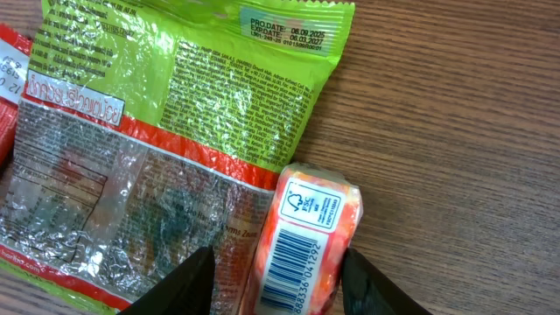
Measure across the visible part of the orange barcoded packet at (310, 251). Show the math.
Physical size ≈ 2.6 cm
Endpoints: (261, 235), (341, 261)
Size in the image = √((341 - 261)² + (261 - 235)²) = 84 px
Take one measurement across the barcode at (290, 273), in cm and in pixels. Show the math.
Physical size ≈ 1.5 cm
Endpoints: (267, 267), (315, 280)
Size in the image = √((315 - 267)² + (280 - 267)²) = 50 px
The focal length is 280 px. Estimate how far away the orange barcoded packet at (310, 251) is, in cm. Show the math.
Depth = focal length · physical size / size in the image = 280 · 2.6 / 84 = 8.7 cm
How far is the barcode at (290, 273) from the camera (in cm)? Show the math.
Depth = focal length · physical size / size in the image = 280 · 1.5 / 50 = 8.4 cm
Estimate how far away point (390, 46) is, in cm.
13.4
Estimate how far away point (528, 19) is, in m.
0.13
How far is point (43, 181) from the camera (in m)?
0.14
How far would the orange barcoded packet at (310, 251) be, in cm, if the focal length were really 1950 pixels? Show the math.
Depth = focal length · physical size / size in the image = 1950 · 2.6 / 84 = 60.4 cm
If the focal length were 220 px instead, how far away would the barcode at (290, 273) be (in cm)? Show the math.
Depth = focal length · physical size / size in the image = 220 · 1.5 / 50 = 6.6 cm
